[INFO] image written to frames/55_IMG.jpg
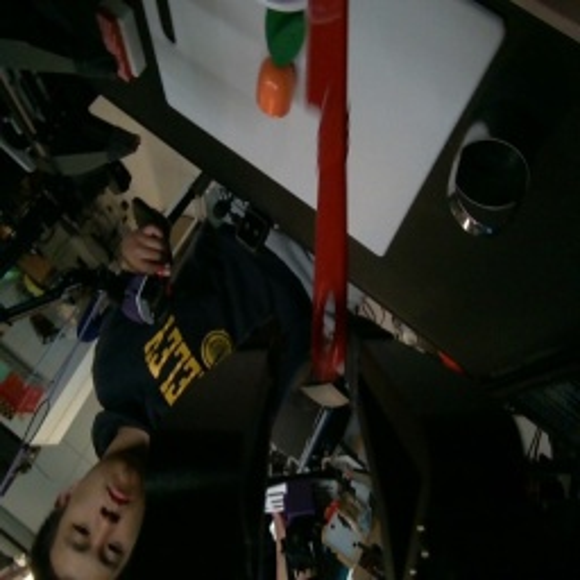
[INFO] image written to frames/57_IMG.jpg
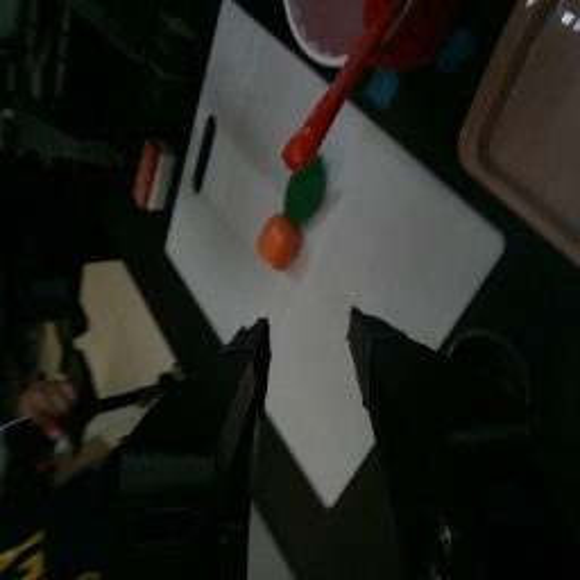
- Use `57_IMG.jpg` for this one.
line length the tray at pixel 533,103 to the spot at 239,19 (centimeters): 29.3
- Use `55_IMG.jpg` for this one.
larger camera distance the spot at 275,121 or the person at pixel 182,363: person at pixel 182,363
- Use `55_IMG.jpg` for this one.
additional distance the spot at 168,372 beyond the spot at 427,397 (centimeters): 62.0
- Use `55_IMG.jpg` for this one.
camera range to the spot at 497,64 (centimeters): 25.1
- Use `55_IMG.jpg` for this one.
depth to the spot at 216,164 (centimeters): 59.0
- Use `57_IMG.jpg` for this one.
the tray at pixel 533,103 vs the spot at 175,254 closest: tray at pixel 533,103
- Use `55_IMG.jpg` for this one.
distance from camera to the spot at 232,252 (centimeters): 78.9
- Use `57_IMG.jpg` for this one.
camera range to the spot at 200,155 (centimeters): 45.5
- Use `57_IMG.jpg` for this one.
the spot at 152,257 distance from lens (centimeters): 56.3
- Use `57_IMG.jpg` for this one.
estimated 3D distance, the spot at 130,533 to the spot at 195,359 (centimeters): 46.8
